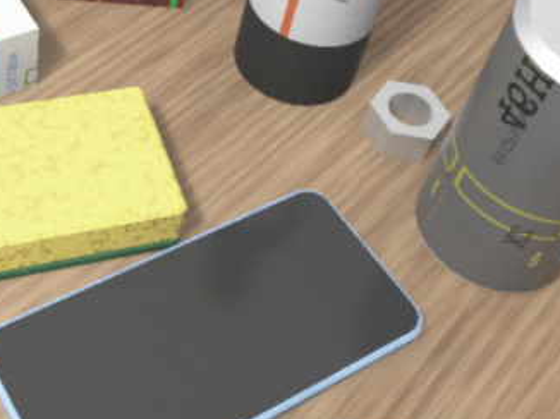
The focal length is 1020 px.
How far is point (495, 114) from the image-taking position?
1.244 ft

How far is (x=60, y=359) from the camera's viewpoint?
1.220 feet

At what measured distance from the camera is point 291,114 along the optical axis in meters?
0.477

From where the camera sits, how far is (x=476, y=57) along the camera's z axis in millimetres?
526

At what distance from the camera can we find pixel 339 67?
0.466 metres
